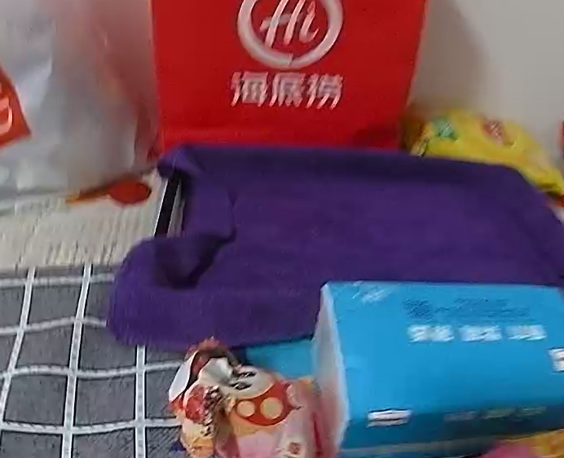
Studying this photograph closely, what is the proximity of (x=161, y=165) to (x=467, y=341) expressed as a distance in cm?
30.4

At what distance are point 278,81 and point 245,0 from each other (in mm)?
80

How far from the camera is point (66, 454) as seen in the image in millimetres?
229

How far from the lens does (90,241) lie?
0.382 metres

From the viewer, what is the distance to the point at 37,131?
0.380 meters

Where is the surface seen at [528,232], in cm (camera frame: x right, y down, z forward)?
(21.8, -0.4, 40.9)

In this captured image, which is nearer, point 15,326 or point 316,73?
point 15,326

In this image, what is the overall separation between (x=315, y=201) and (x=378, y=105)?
4.25 inches

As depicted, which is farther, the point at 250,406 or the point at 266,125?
the point at 266,125

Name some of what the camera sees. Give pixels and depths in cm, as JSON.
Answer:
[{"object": "light-blue cardboard box", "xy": [451, 363], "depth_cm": 22.4}, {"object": "red paper carrier bag", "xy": [288, 16], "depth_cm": 39.5}]

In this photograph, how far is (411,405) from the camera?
0.207m

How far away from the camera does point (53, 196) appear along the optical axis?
1.411 feet

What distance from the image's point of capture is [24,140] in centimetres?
38.1

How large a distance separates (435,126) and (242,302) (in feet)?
1.048

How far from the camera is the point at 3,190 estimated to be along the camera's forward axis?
1.336 feet

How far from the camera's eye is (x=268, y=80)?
42.9 cm

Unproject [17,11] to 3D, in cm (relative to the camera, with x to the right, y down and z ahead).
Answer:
(-19.6, -17.4, 31.7)

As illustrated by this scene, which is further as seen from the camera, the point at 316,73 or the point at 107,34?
the point at 107,34
